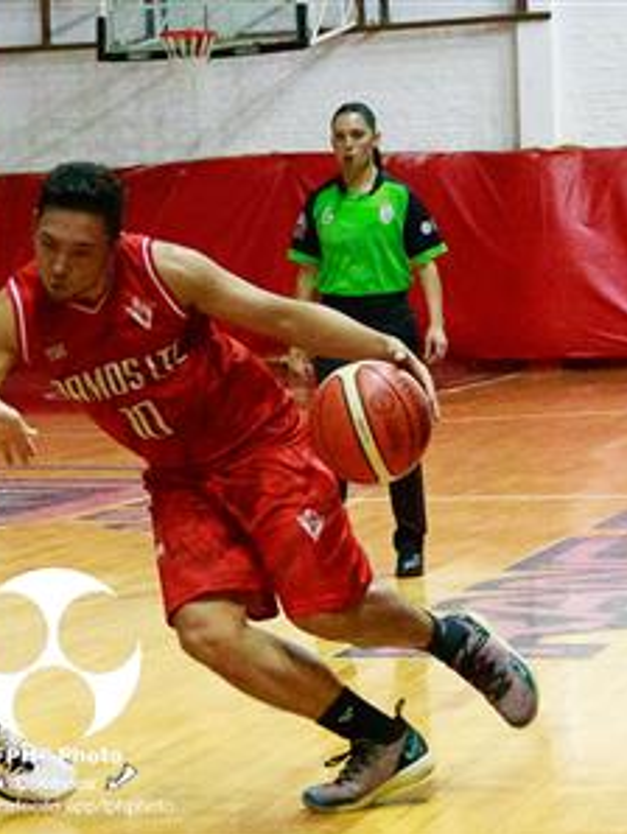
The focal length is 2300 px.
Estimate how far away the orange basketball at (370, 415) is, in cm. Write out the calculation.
Opposite edges: (308, 422), (433, 422)
Actual span ~ 29.2 cm
Apparent span = 433 - 308 = 125 px
Depth = focal length * actual span / apparent span = 2300 * 29.2 / 125 = 537.3 cm
